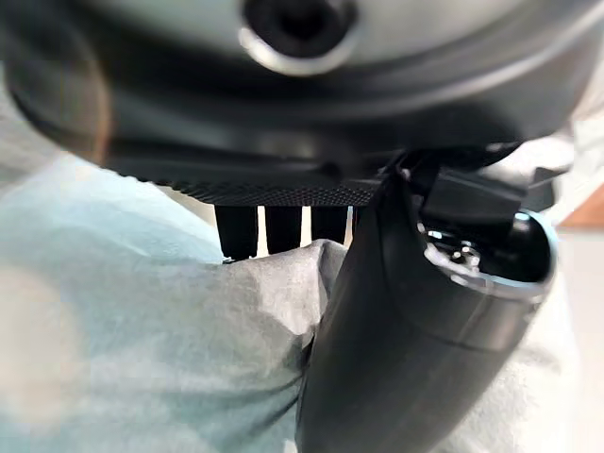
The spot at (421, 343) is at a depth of 57 millimeters.
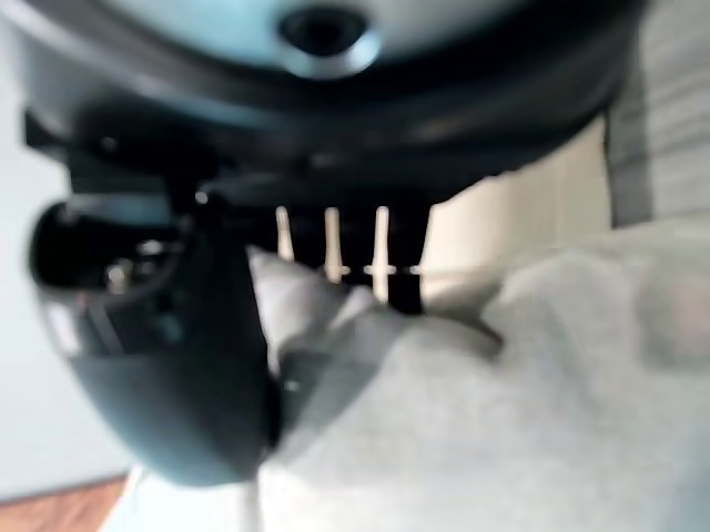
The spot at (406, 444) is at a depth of 78 millimeters.
